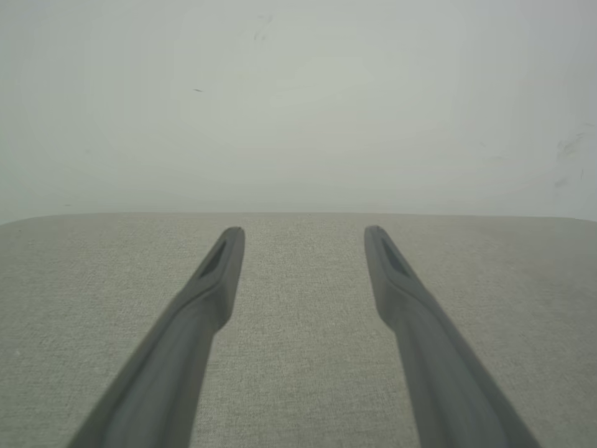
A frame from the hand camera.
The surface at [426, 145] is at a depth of 624 mm.
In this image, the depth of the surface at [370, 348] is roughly 255 mm.
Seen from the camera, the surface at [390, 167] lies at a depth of 640 mm.
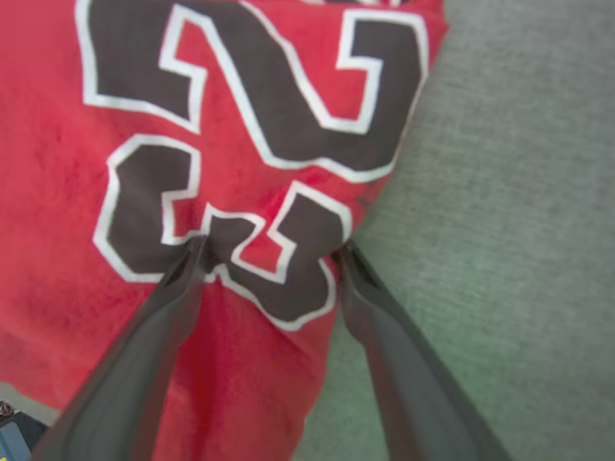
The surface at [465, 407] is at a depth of 61 mm.
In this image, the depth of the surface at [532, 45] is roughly 81 mm.
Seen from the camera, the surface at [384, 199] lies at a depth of 88 mm.
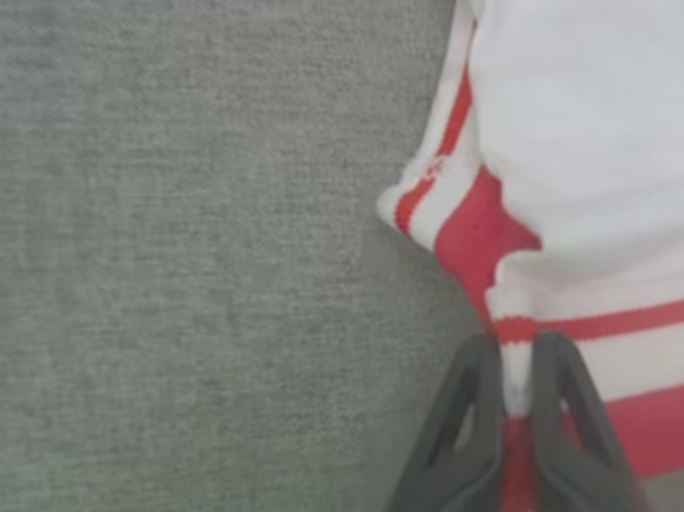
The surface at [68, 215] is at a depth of 142 mm.
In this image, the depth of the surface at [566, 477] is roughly 74 mm.
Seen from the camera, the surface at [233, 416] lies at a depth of 136 mm.
